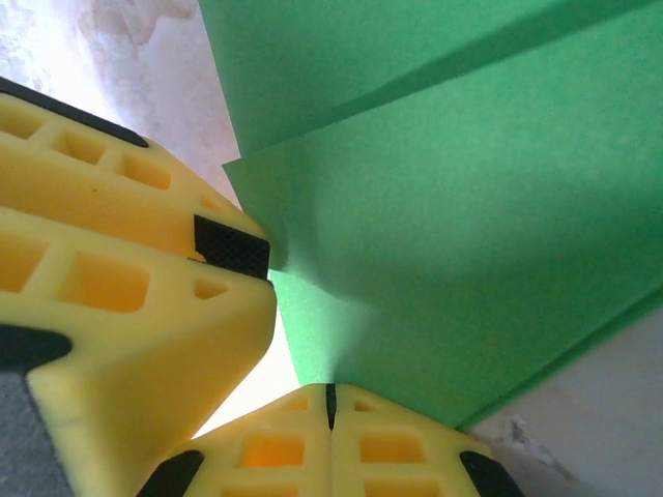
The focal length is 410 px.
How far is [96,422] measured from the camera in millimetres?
45

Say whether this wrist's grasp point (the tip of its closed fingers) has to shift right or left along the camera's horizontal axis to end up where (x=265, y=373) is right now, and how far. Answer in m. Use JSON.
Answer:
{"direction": "left", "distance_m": 0.020}

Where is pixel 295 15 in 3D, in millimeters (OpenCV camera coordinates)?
(-6, -40, 67)

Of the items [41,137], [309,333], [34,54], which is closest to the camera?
[41,137]

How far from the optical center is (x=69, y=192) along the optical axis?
0.222 feet

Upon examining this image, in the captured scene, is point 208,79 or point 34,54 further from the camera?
point 34,54

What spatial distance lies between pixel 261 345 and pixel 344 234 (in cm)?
2.5

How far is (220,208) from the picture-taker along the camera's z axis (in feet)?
0.275

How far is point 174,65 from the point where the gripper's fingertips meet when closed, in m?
0.092

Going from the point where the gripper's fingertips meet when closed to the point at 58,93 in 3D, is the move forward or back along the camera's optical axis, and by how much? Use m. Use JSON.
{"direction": "forward", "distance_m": 0.091}

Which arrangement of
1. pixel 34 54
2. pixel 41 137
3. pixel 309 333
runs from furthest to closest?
pixel 34 54 → pixel 309 333 → pixel 41 137

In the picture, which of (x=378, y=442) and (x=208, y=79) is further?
(x=208, y=79)

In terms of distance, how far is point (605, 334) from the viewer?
0.049 meters

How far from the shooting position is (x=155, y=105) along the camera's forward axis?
116 millimetres

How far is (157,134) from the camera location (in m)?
0.121

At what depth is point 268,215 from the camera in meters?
0.087

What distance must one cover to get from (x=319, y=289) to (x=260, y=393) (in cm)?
5.9

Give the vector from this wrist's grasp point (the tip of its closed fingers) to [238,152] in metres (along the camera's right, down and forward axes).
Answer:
(-0.022, -0.058, 0.000)

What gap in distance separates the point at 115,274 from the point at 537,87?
0.190 feet

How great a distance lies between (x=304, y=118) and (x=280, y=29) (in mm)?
16

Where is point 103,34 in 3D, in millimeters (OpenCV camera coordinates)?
(-73, -69, 128)

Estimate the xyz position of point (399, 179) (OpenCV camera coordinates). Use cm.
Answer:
(1.0, -1.1, 6.1)

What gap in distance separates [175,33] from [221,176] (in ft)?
0.116

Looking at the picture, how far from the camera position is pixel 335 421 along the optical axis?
73mm

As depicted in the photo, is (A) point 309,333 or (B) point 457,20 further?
(A) point 309,333

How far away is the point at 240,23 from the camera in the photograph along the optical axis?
0.078 m
